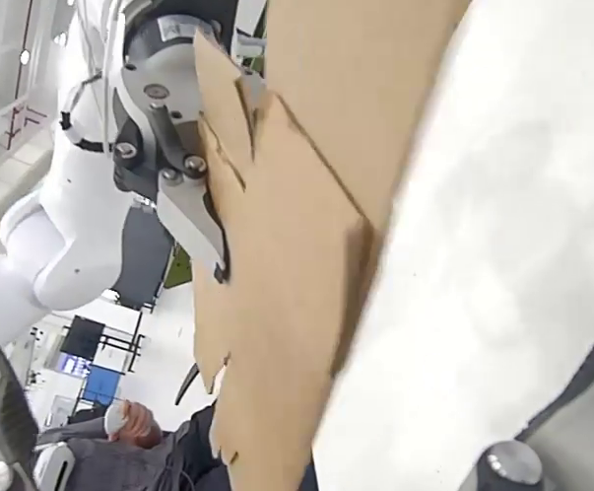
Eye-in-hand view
Q: Please determine how far apart the surface at (80,159) and the surface at (361,439) are. Report lengths in m.
A: 0.380m
Q: Please determine how far apart the surface at (511,100) and the surface at (525,311) are. Report lengths in m.
A: 0.202m
Q: Please determine how far apart the surface at (5,127) and the surface at (488,468) are. Report lengths in m.
A: 8.012m
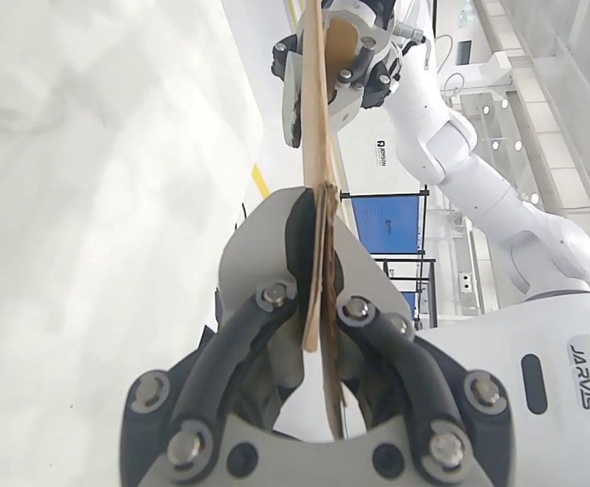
Q: Please determine how far apart the surface at (125,71) and the surface at (121,237) are. Report lengths in m.
A: 0.174m
Q: Please determine how far apart the surface at (536,431) and the surface at (292,155) are. Report lengths in m.
A: 2.579m
Q: Please determine how far apart the surface at (206,422) and the surface at (297,331) are. Report lengths in m.
A: 0.033m
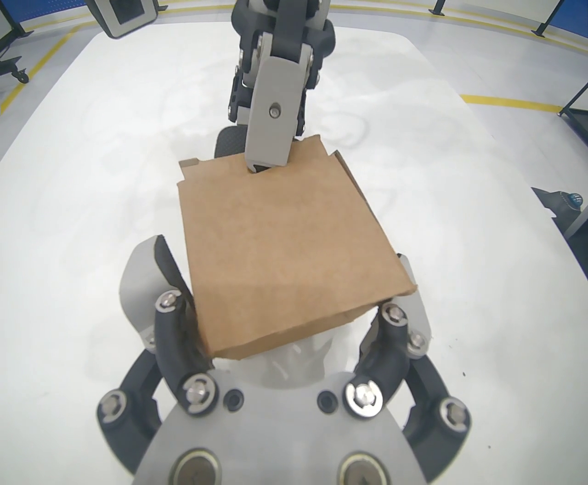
Q: Please determine how far apart the carton at (280,247) and the surface at (208,243) are. Report lengths in m.
A: 0.028m
Q: Please determine how far apart the surface at (196,49) and the surface at (291,221) are. Report lengths in m.
A: 0.406m
Q: Please determine how far apart the surface at (306,413) and the surface at (476,188) are. Report lengths in m.
A: 0.284m
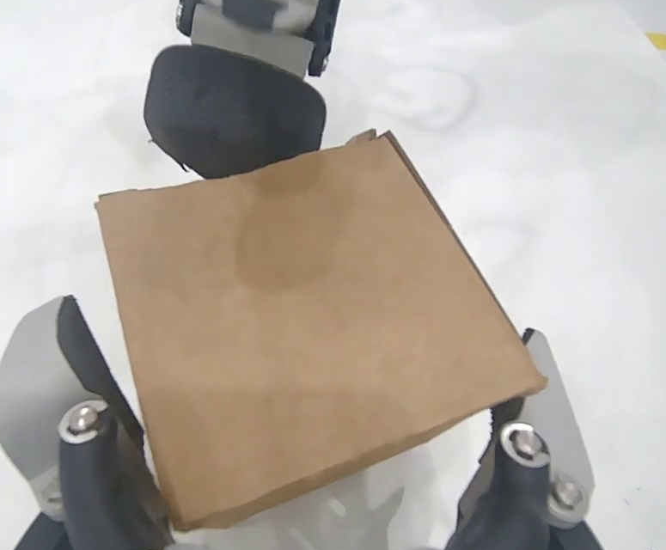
Q: Please determine how far apart the carton at (304,335) and the surface at (436,287) are. Report lengths in m.
A: 0.030m
Q: Please determine how far apart the surface at (147,29) and the surface at (174,100) are. Report lengths in m.
A: 0.218m
Q: Please determine how far apart the surface at (310,216) and the surface at (252,461) are. Report lengths in m.
A: 0.056m
